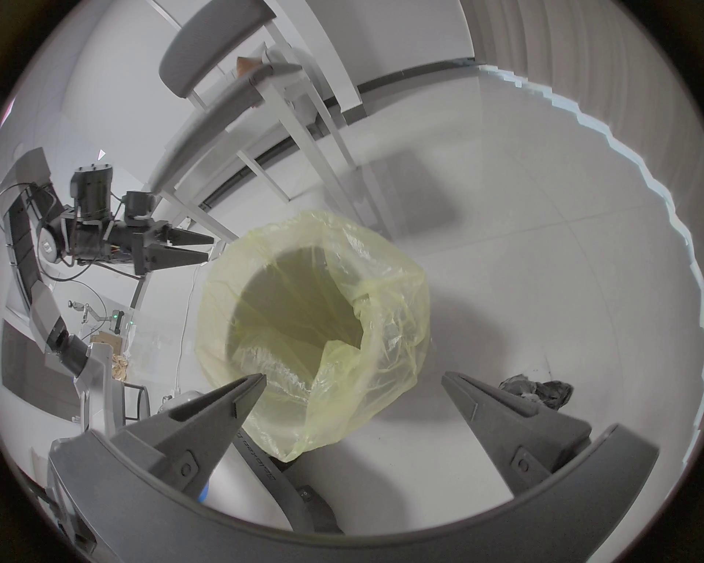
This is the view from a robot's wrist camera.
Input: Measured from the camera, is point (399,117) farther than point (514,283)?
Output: Yep
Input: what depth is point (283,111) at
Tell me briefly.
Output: Estimated at 22.6 centimeters.
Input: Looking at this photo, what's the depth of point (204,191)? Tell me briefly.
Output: Around 119.1 centimeters.
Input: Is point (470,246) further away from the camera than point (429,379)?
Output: Yep
